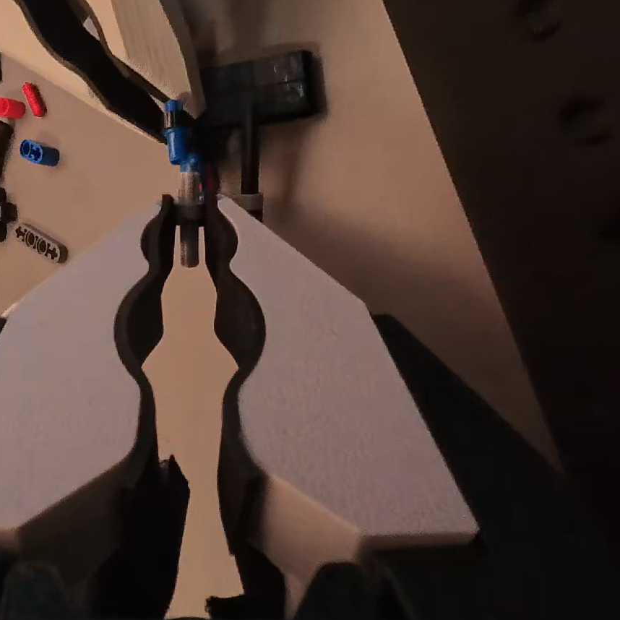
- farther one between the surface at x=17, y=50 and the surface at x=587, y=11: The surface at x=17, y=50.
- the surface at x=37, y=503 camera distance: 0.06 m.
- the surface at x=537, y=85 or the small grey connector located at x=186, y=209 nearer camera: The surface at x=537, y=85.
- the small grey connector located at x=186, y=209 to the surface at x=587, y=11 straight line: 0.09 m.
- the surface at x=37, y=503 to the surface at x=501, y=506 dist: 0.05 m.
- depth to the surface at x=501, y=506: 0.07 m.
